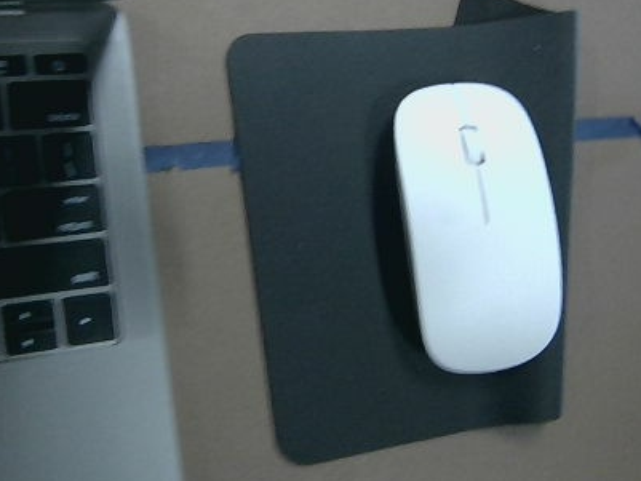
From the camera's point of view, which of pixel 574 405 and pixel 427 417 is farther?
pixel 574 405

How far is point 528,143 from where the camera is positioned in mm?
289

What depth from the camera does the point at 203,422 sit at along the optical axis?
0.885 ft

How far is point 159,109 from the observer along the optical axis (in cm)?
26.8

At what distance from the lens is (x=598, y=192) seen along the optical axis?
0.328m

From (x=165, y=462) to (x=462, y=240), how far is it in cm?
13.1

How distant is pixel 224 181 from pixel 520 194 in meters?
0.112

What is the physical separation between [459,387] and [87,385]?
14.1cm

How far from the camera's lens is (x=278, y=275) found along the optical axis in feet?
0.915

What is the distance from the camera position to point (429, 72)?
0.298 metres

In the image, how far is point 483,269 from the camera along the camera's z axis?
0.920ft

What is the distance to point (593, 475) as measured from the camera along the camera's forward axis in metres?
0.321

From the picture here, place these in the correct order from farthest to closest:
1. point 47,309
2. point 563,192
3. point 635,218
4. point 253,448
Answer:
1. point 635,218
2. point 563,192
3. point 253,448
4. point 47,309

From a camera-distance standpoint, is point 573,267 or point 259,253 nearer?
point 259,253

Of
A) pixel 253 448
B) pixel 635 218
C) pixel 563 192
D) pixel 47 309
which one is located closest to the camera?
pixel 47 309

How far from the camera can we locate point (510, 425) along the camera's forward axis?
1.014ft

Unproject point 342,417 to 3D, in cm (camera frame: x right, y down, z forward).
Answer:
(0.8, 6.6, 28.5)

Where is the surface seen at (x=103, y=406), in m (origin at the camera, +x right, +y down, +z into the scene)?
(-0.073, 0.056, 0.253)

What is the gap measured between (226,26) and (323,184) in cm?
7.1

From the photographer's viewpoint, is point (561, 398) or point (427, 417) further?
point (561, 398)

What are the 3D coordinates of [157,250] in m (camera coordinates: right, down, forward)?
(-0.058, 0.003, 0.266)

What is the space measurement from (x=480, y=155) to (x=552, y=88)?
0.054 m

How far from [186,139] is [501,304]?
0.133 m
